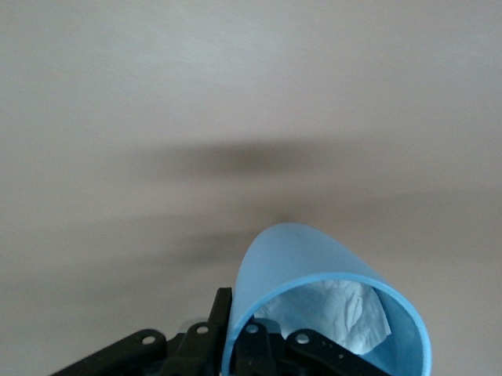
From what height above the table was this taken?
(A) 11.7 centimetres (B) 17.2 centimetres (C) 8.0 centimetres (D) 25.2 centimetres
D
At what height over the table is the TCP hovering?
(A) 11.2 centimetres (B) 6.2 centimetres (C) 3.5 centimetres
A
